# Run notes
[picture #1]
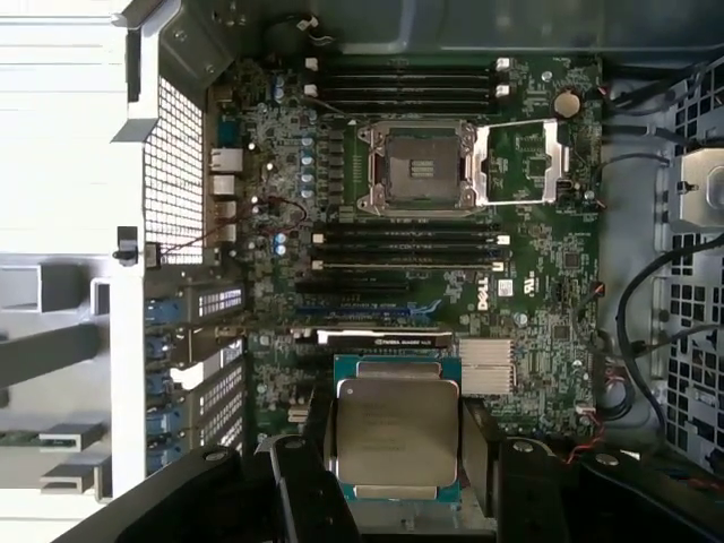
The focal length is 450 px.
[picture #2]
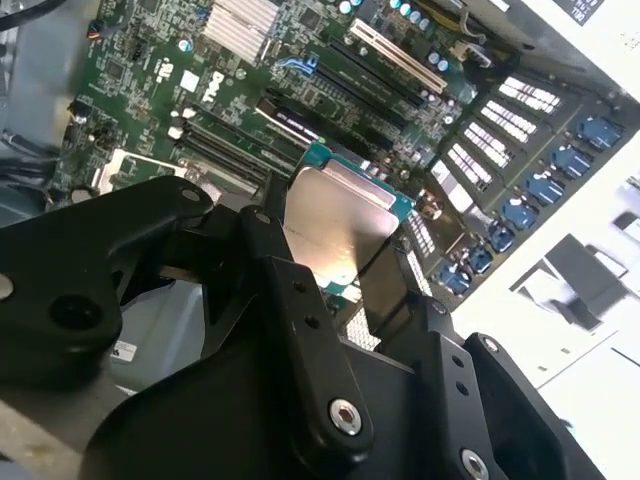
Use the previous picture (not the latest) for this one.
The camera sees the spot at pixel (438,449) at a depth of 6.2 inches.
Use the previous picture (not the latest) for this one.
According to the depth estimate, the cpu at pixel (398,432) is 6.2 inches from the camera.
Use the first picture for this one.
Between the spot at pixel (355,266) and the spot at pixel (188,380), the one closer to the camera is the spot at pixel (188,380).
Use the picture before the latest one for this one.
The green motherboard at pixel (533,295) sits 14.3 inches from the camera.
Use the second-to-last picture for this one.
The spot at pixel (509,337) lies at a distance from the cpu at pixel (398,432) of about 9.1 inches.
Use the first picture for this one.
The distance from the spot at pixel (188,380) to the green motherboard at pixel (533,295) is 10.5 inches.
